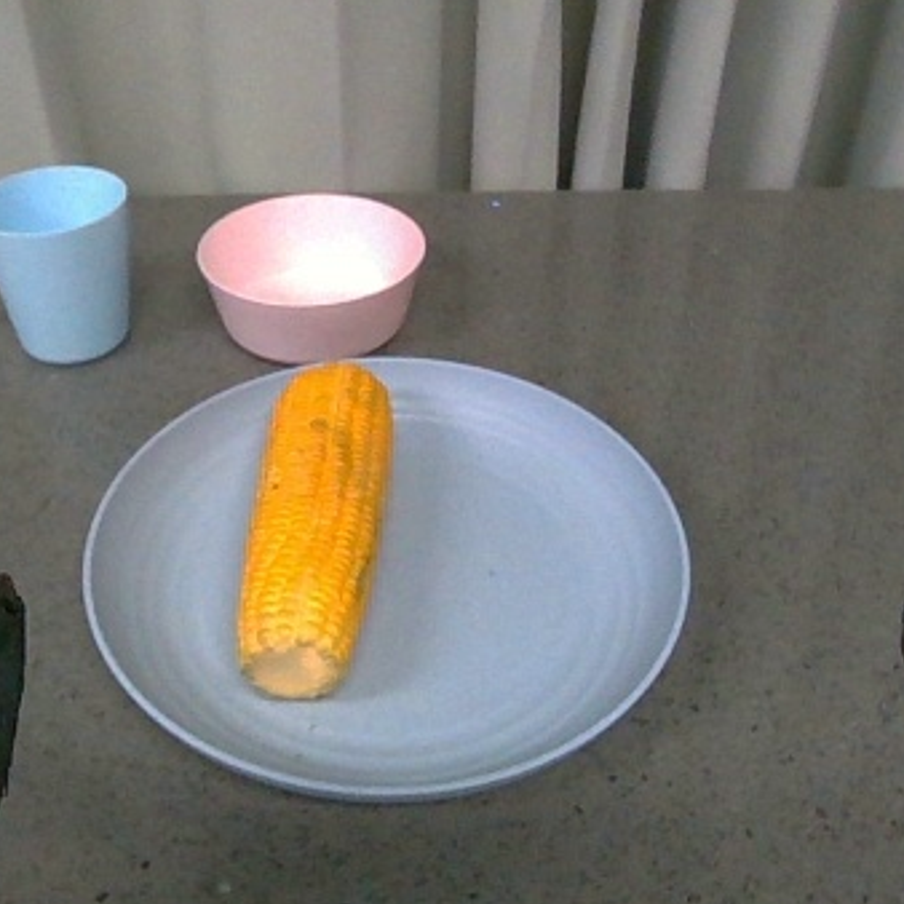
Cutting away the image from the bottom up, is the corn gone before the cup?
Yes
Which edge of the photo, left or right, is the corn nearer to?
Left
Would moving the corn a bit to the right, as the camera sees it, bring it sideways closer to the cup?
No
